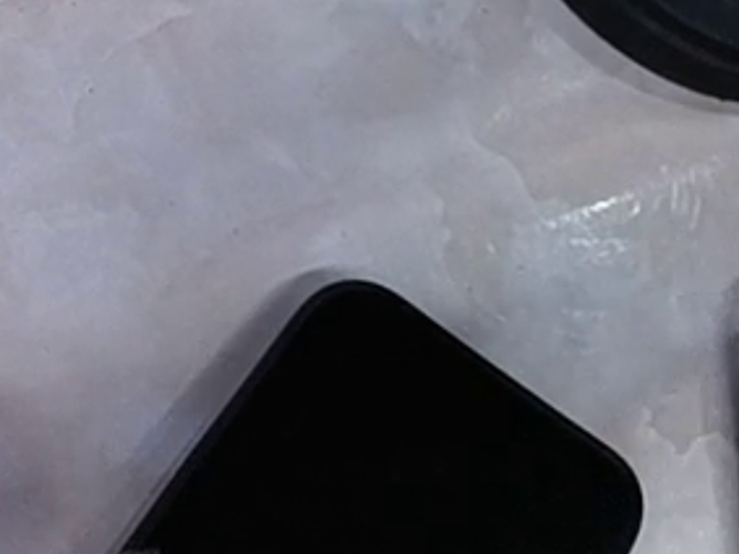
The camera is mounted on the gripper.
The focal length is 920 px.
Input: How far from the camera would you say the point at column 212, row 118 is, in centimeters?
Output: 16.6 cm
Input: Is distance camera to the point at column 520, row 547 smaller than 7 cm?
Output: No
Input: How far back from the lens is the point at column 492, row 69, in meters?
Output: 0.182 m
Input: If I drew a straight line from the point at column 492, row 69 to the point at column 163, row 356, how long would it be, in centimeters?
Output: 8.6 cm
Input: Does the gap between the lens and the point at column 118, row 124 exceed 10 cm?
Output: Yes
